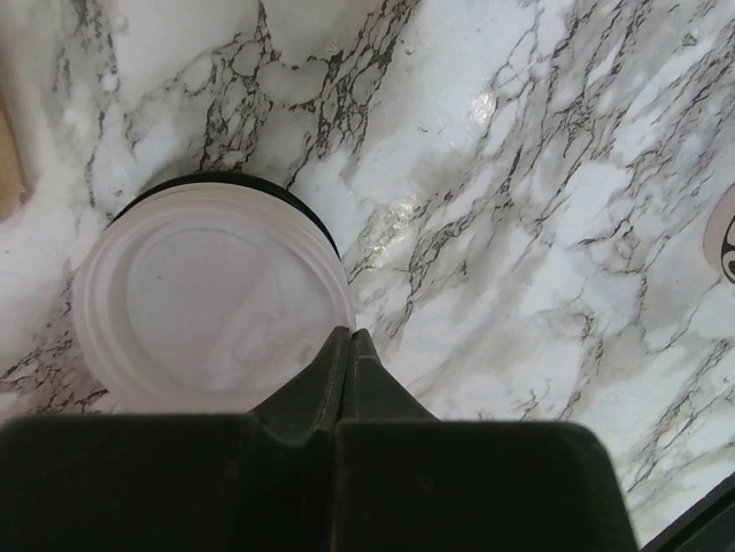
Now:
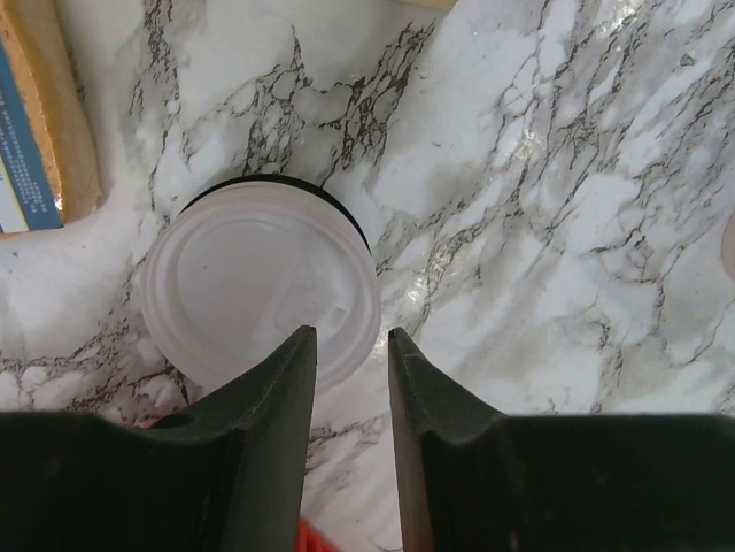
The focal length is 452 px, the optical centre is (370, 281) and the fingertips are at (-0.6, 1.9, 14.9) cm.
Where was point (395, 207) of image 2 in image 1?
[376, 200]
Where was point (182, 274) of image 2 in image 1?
[131, 284]
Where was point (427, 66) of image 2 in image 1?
[414, 39]
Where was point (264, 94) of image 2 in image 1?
[223, 69]
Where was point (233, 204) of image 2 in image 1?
[185, 208]
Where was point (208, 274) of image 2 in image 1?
[160, 286]
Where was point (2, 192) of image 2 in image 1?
out of view
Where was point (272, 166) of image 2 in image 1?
[236, 155]
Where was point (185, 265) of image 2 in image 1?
[135, 273]
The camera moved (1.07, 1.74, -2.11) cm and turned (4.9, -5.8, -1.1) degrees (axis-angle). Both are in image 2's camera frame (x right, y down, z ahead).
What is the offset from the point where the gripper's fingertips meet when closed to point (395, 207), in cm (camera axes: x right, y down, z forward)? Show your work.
In image 1: (376, 200)
Lens distortion: small
Without the rotation = (376, 200) rotated by (-4.9, 5.8, 1.1) degrees = (423, 240)
Parallax in y = 240 - 207 = 33 px
Pixels from centre = 240 - 281 = -41 px
Depth = (focal length * move down - pixels from centre * move ahead) / parallax = (452 * 1.74 - (-41) * (-2.11)) / 33 = (786.48 - 86.51) / 33 = 699.97 / 33 = 21.2 cm
Right of the camera = (x - centre x) * depth / focal length = (395 - 370) * 21.2 / 452 = 1.2 cm
Down from the camera = (y - centre y) * depth / focal length = (207 - 281) * 21.2 / 452 = -3.5 cm
Offset = (right, down, depth) - fingertips = (1.2, -3.5, 21.2) - (-0.6, 1.9, 14.9) = (1.8, -5.4, 6.3) cm
Would closing now pinch that exact spot? no
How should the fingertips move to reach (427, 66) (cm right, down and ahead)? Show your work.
In image 1: (414, 39)
Lens distortion: small
Without the rotation = (414, 39) rotated by (-4.9, 5.8, 1.1) degrees = (462, 85)
Parallax in x = 462 - 427 = 35 px
Pixels from centre = 462 - 370 = 92 px
Depth = (focal length * move right - pixels from centre * move ahead) / parallax = (452 * 1.07 - 92 * (-2.11)) / 35 = (483.64 - (-194.12)) / 35 = 677.76 / 35 = 19.4 cm
Right of the camera = (x - centre x) * depth / focal length = (427 - 370) * 19.4 / 452 = 2.4 cm
Down from the camera = (y - centre y) * depth / focal length = (66 - 281) * 19.4 / 452 = -9.2 cm
Offset = (right, down, depth) - fingertips = (2.4, -9.2, 19.4) - (-0.6, 1.9, 14.9) = (3.0, -11.1, 4.5) cm
Would closing now pinch that exact spot? no
